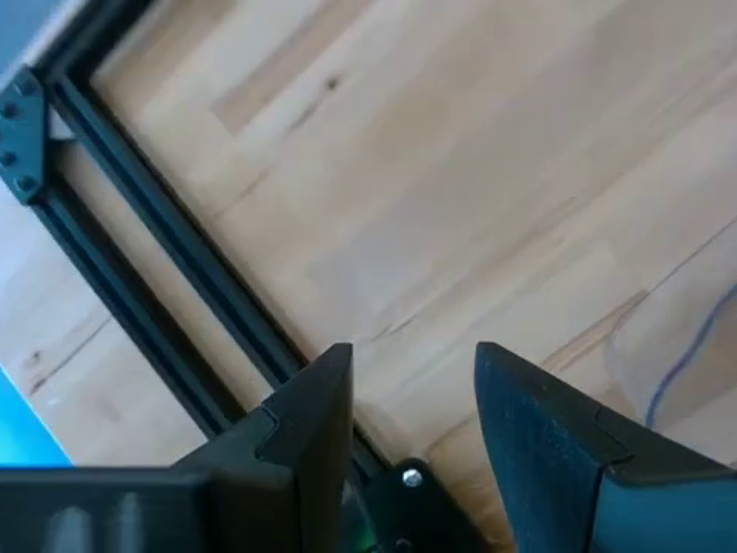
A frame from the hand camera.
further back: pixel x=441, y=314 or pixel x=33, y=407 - pixel x=33, y=407
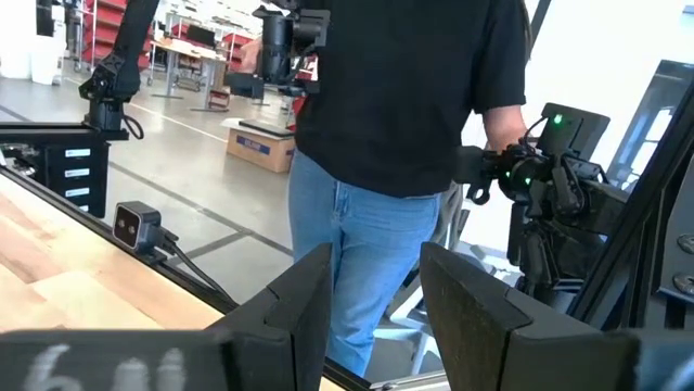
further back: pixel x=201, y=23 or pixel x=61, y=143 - pixel x=201, y=23
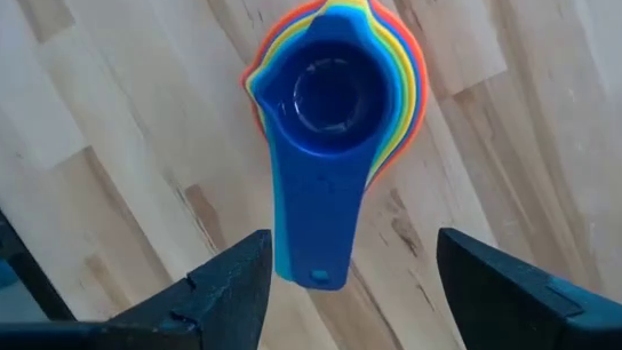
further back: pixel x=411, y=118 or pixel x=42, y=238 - pixel x=42, y=238
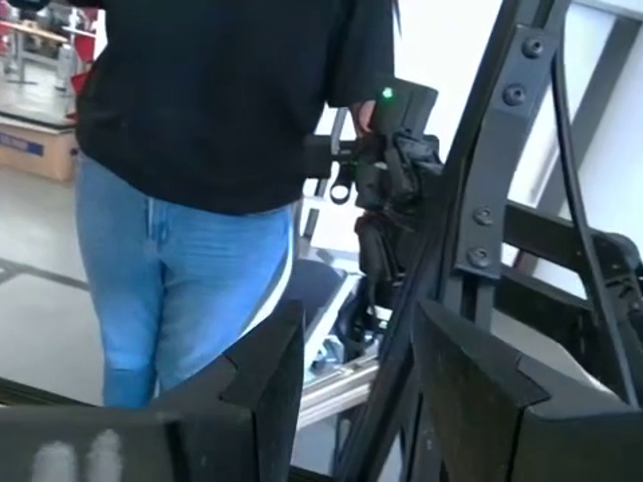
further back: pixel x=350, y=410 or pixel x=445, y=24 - pixel x=445, y=24
